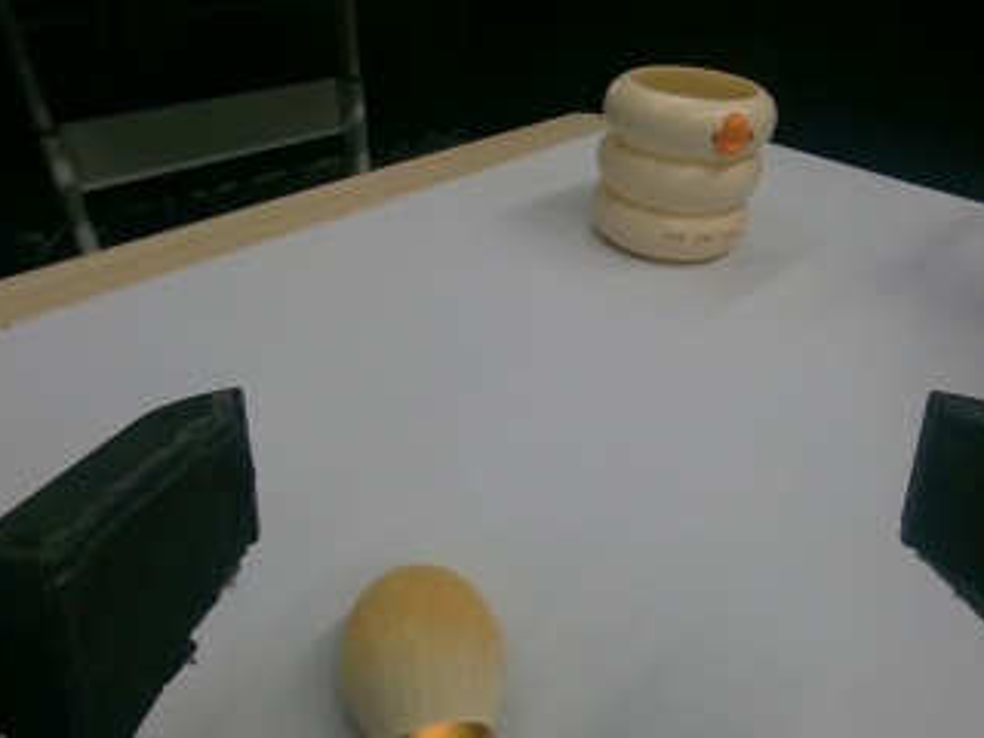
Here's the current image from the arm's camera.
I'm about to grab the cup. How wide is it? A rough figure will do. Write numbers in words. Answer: One hundred millimetres
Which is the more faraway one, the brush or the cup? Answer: The cup
